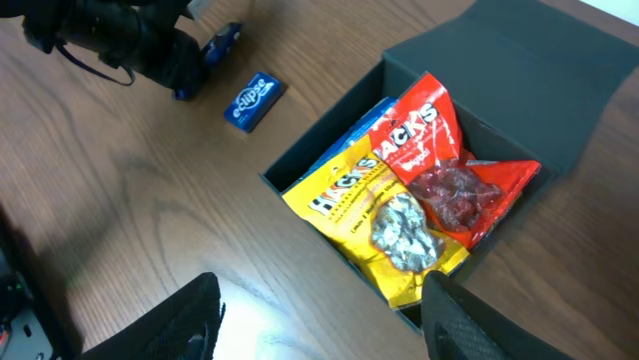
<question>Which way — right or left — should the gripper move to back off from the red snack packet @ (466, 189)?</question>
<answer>left</answer>
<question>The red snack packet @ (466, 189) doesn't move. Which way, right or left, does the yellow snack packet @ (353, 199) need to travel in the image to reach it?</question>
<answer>right</answer>
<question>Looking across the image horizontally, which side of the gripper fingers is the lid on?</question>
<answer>right</answer>
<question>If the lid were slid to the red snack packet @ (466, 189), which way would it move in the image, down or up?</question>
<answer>down</answer>
